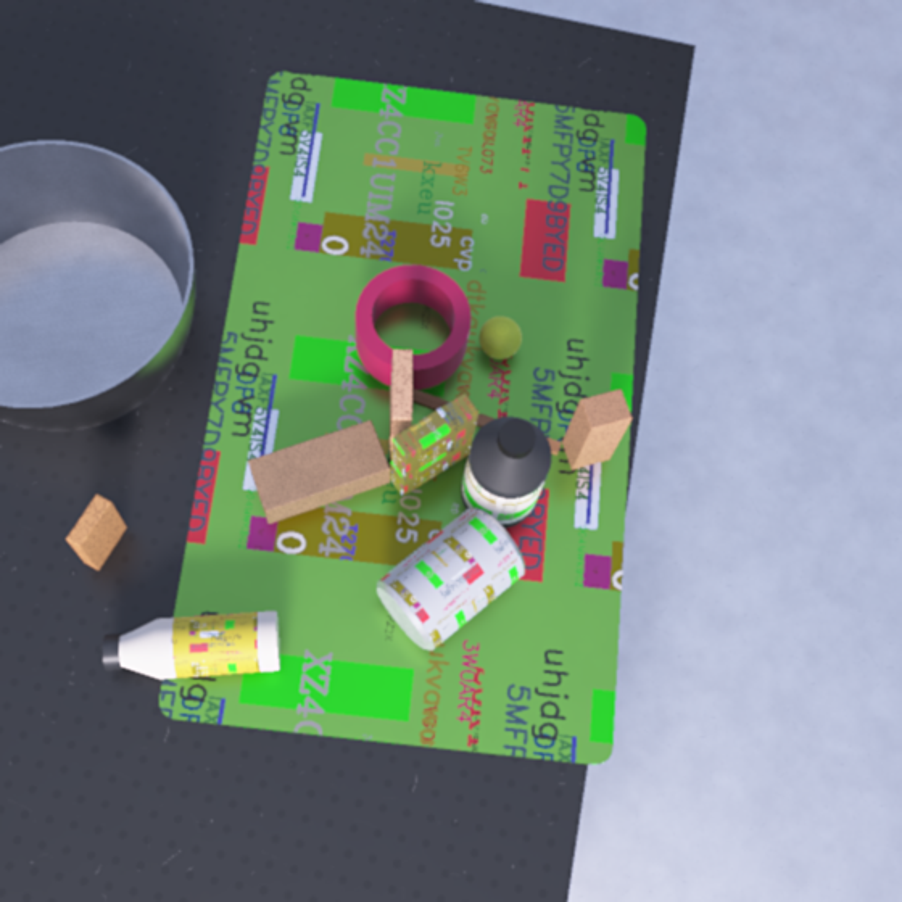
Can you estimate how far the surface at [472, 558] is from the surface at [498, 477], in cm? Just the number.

7.2

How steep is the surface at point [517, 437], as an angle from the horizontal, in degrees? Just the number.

0

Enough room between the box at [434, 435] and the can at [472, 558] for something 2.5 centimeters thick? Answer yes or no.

yes

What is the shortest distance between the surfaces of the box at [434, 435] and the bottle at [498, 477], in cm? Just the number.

1.0

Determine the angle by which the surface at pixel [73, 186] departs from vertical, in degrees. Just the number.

12

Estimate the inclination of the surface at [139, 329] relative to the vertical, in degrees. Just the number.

90

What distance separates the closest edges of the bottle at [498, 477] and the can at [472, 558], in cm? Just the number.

0.4

